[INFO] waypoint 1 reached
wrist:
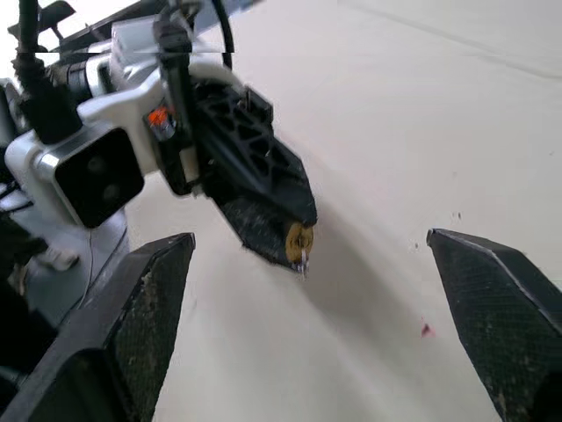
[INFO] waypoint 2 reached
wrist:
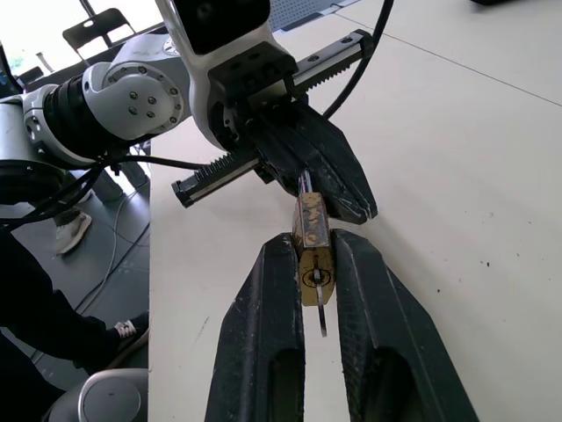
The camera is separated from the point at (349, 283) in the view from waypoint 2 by 7.5 centimeters.
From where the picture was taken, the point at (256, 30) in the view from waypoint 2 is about 16.4 centimeters away.
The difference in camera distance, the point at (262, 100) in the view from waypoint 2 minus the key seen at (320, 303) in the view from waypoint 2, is 7.0 centimeters.
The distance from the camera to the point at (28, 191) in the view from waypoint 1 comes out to 14.4 centimeters.
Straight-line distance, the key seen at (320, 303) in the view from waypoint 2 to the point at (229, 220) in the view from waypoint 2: 21.9 centimeters.
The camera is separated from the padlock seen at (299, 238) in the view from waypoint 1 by 12.9 centimeters.
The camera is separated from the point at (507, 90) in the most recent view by 32.1 centimeters.
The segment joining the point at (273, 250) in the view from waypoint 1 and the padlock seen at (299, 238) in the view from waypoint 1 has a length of 2.1 centimeters.
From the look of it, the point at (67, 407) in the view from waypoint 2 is 33.9 centimeters from the camera.
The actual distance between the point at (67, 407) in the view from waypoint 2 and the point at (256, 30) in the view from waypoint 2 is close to 38.6 centimeters.
